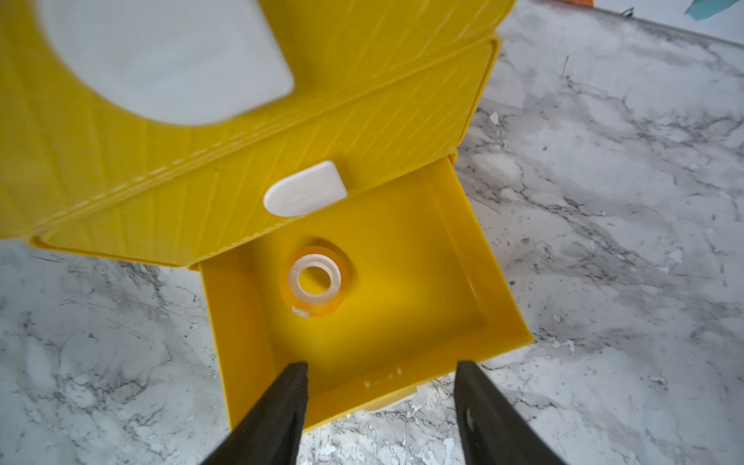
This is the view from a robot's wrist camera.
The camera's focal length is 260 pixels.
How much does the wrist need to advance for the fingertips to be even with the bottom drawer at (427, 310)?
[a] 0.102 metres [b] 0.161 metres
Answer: [a] 0.102 metres
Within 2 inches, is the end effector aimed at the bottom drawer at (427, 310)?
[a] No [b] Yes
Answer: [a] No
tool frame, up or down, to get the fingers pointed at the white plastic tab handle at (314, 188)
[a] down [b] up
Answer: [b] up
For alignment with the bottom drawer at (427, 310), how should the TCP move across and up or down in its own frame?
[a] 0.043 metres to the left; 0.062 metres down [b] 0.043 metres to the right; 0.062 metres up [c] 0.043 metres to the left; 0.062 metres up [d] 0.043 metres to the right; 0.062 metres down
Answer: [d] 0.043 metres to the right; 0.062 metres down
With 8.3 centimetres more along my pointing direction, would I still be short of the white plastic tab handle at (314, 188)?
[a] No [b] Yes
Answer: [a] No
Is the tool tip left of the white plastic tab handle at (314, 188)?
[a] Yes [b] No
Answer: [b] No
